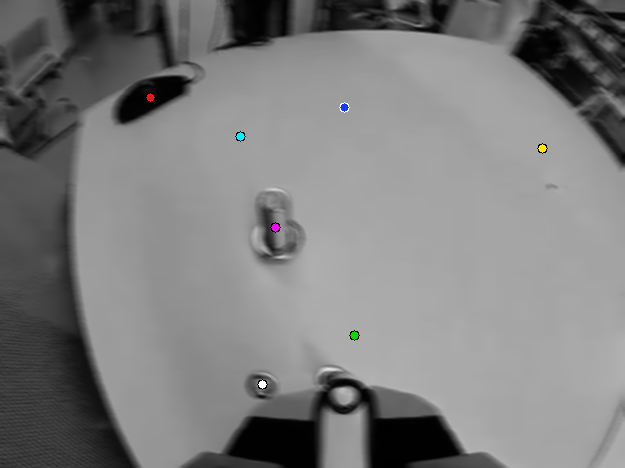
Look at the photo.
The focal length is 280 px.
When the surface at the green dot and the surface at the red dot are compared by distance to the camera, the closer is the surface at the green dot.
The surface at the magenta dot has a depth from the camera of 0.185 m.
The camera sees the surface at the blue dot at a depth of 0.331 m.
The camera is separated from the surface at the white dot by 0.176 m.
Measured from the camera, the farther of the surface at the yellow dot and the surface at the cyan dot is the surface at the yellow dot.
